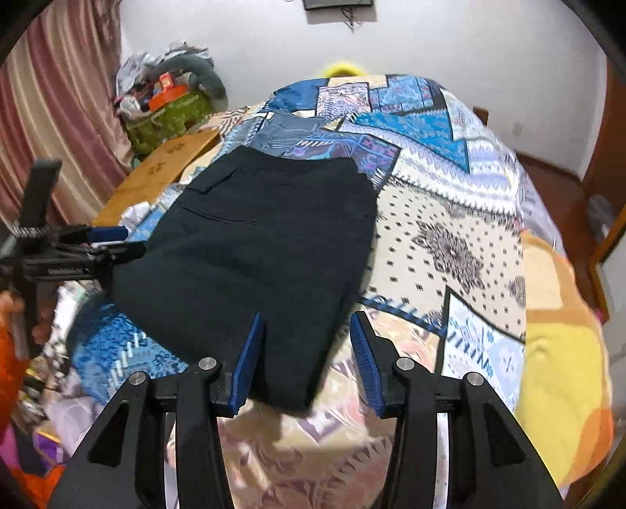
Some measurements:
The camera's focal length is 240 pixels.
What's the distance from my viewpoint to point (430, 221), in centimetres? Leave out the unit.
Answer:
27
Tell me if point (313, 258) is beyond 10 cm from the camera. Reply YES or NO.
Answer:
YES
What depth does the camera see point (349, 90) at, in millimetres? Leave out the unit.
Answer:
632
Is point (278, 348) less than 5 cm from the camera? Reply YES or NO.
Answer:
NO
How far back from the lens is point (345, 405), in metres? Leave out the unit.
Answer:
0.11
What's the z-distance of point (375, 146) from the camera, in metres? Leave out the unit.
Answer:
0.37
